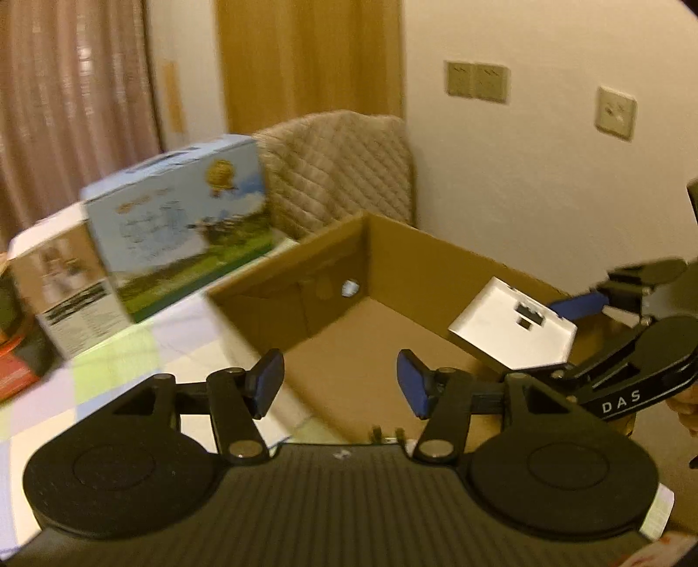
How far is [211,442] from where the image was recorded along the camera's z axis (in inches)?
10.74

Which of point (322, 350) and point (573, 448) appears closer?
point (573, 448)

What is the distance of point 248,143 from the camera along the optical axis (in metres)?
0.43

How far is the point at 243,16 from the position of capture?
0.43 m

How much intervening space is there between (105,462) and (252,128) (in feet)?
2.04

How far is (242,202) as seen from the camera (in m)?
0.47

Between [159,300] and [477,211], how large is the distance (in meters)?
0.73

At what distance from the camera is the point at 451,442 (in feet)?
0.20

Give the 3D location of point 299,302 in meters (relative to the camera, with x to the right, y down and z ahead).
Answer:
(-0.045, 0.028, 0.347)

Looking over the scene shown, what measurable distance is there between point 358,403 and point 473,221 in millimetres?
641

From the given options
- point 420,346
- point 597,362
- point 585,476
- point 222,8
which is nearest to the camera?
point 585,476

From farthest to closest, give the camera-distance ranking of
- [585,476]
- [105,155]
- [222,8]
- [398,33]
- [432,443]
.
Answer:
1. [105,155]
2. [398,33]
3. [222,8]
4. [432,443]
5. [585,476]

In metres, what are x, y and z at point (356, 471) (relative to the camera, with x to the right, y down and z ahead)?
(0.003, 0.038, 0.055)

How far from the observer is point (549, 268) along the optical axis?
0.67 m

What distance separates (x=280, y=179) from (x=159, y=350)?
1.228ft

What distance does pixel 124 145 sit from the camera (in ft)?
3.33

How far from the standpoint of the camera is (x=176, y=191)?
1.260ft

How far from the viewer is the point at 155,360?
1.166ft

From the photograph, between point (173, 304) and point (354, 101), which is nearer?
point (173, 304)

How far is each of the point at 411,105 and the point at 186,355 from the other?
0.78 metres

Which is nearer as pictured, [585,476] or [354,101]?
[585,476]

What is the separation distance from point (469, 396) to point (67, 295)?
46.5 cm

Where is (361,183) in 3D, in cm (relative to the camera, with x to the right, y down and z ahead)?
(4.6, -21.1, 72.0)
